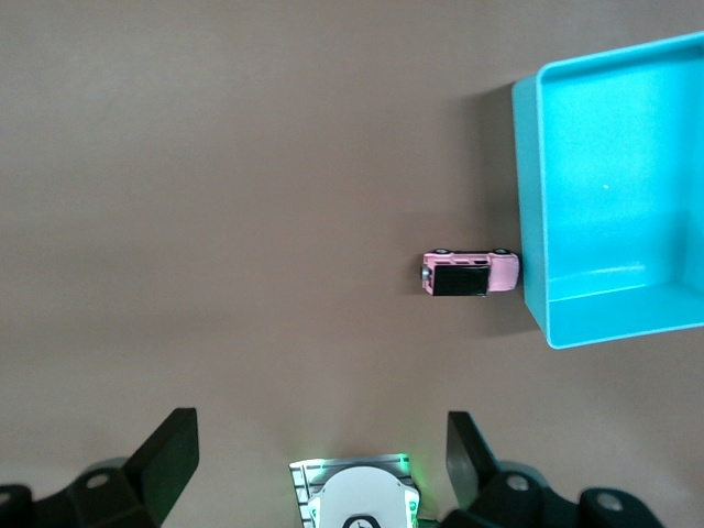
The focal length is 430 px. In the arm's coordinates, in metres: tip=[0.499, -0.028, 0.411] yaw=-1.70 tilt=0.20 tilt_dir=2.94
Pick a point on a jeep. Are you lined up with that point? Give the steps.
Jeep: at (471, 274)
Where the gripper would land: (347, 211)
Gap right in the picture ≈ 0.158 m
Gap up in the picture ≈ -0.075 m
Picture right, in the arm's axes = (cos(yaw), sin(yaw)) = (cos(-1.70), sin(-1.70)) = (-0.129, -0.992)
Picture up, in the arm's axes = (-sin(yaw), cos(yaw)) = (0.992, -0.129)
Move = gap right × picture right + gap up × picture up = 0.158 × (-0.129, -0.992) + (-0.075) × (0.992, -0.129) = (-0.095, -0.147) m
Goal = tip + move = (0.499, -0.028) + (-0.095, -0.147) = (0.404, -0.175) m
Distance to move = √((-0.095)² + (-0.147)²) = 0.175 m
Lined up (within 0.02 m)? 0.175 ≥ 0.02, so no
